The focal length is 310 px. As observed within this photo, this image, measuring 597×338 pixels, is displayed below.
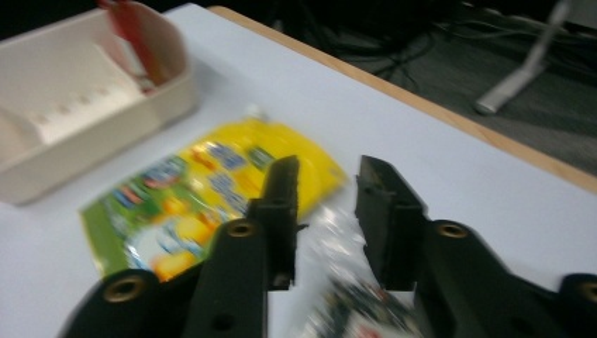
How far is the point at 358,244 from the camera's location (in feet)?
0.793

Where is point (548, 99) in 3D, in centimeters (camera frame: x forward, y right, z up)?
(129.2, 106.6, 29.5)

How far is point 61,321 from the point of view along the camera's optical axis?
0.221 m

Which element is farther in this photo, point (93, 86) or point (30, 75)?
point (93, 86)

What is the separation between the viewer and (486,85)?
4.524 feet

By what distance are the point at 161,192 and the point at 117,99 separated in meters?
0.205

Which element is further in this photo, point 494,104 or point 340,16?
point 340,16

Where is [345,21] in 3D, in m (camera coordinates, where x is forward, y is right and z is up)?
(1.456, 0.227, 0.701)

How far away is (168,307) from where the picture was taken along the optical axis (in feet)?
0.194

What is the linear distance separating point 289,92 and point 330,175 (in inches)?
6.12

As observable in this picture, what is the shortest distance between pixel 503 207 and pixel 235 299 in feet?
0.884

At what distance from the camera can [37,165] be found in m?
0.270

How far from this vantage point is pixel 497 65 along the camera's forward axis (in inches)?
57.87

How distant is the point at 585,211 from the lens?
243 mm

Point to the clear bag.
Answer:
(338, 280)

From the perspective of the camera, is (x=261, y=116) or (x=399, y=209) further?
(x=261, y=116)

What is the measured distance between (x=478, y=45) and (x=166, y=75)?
172.0cm

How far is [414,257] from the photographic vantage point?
7.5cm
